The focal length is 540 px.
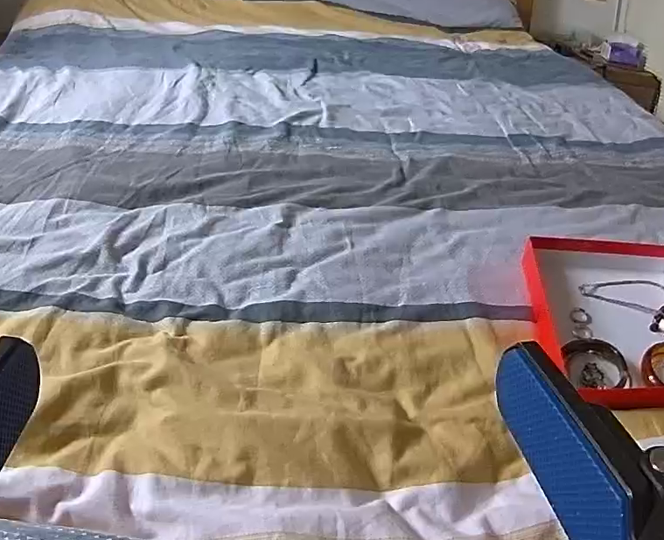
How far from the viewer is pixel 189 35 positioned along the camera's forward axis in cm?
130.0

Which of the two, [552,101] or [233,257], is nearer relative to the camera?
[233,257]

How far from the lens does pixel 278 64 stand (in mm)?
1152

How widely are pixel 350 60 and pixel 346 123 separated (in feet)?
1.34

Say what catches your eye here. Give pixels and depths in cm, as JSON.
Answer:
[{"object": "red tray", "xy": [534, 291], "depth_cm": 52.4}]

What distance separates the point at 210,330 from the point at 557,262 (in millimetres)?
381

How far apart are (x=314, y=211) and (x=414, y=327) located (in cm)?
21.6

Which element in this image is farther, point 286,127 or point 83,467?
point 286,127

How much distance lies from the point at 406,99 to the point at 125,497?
0.89 meters

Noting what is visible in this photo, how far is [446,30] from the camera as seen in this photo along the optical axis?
5.170 feet

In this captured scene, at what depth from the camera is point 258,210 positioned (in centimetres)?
63.4

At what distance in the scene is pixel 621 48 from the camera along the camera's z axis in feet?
6.03

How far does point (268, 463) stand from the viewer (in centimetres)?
36.2

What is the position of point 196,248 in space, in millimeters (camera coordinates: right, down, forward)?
(-144, -21, 563)

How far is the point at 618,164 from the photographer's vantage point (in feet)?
2.73

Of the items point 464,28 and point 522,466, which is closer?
point 522,466

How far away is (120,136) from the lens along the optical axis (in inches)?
30.68

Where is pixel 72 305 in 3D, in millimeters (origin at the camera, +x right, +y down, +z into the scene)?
(-242, 40, 467)
